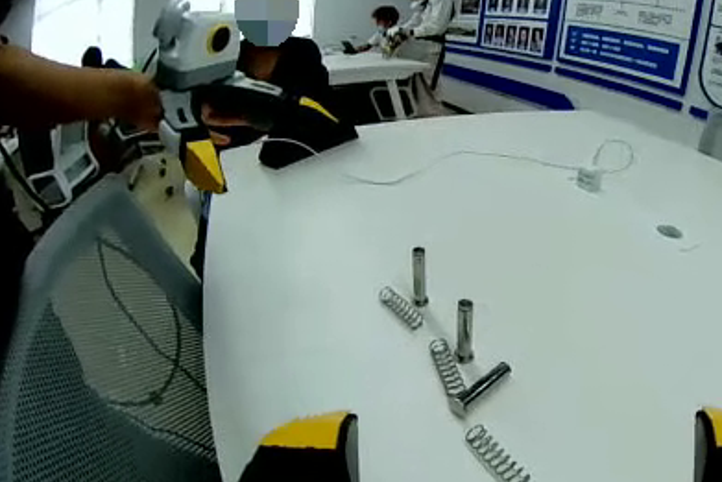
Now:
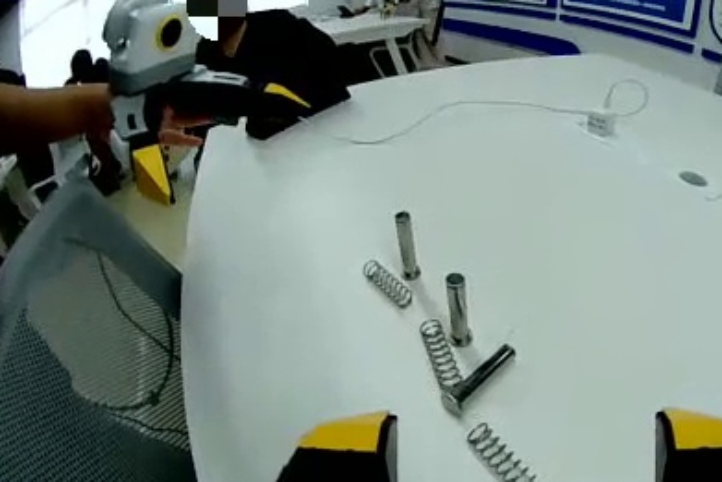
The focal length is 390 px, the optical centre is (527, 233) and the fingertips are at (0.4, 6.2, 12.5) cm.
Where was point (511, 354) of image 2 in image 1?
[507, 371]
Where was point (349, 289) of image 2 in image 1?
[365, 310]
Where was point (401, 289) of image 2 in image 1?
[413, 312]
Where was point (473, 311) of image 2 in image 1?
[476, 333]
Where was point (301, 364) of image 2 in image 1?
[322, 372]
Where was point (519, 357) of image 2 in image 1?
[514, 373]
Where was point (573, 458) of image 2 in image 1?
[564, 460]
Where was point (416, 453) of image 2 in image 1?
[420, 452]
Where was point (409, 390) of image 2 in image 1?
[417, 399]
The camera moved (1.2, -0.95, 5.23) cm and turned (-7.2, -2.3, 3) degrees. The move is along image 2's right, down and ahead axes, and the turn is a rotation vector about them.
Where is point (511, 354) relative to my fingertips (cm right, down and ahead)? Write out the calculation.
Same point in image 1: (507, 371)
Lens distortion: too large to triangulate
Depth by eye ≈ 24.7 cm
Right of the camera ≈ -1.1 cm
Down from the camera ≈ 7.9 cm
From the fingertips = (right, down, depth) − fingertips = (-1.1, 7.9, 24.7) − (0.4, 6.2, 12.5) = (-1.5, 1.7, 12.2) cm
Would closing now pinch that exact spot? no
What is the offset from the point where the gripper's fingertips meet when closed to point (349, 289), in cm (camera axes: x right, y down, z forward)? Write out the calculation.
Same point in image 1: (365, 310)
Lens distortion: large, but it mostly cancels out here
With the camera's turn undone = (365, 310) rotated by (7.2, 2.3, -3) degrees = (389, 267)
Shift in x = 389 − 349 = 40 px
Pixels from centre = 389 − 527 = -138 px
Depth = (focal length × move right − pixels from centre × move ahead) / shift = (390 × 1.2 − (-138) × 5.23) / 40 = (468 − (-721.74)) / 40 = 1189.74 / 40 = 29.7 cm
Right of the camera ≈ -14.8 cm
Down from the camera ≈ 4.6 cm
From the fingertips = (right, down, depth) − fingertips = (-14.8, 4.6, 29.7) − (0.4, 6.2, 12.5) = (-15.2, -1.6, 17.2) cm
Would closing now pinch that exact spot? no
